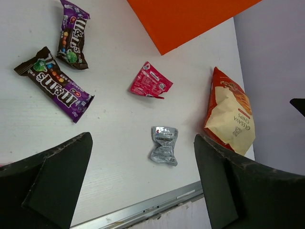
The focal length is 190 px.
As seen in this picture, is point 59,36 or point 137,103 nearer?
point 59,36

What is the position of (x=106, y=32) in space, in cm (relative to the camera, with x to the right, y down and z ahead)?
(-9.5, -18.6, 41.6)

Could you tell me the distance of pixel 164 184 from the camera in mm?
461

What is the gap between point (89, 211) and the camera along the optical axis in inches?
13.49

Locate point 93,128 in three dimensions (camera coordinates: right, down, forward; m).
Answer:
(-0.110, 0.023, 0.370)

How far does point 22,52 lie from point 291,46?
0.874 metres

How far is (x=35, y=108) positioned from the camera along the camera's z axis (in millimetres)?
312

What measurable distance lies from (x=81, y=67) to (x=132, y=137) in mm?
179

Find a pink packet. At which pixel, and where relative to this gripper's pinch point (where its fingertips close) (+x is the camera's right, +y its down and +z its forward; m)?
(150, 82), offset (0.010, -0.099, 0.310)

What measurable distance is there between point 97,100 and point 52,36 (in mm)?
143

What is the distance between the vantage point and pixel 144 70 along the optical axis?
464mm

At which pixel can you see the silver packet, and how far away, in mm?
[164, 145], 451 mm

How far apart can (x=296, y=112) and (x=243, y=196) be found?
0.820 m

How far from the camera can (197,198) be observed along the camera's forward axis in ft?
1.710

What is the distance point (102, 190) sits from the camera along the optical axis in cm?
36.4

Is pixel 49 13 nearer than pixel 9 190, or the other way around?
pixel 9 190

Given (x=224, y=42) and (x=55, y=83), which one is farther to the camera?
(x=224, y=42)

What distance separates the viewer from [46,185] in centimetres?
8.6

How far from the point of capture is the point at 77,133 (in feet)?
1.147
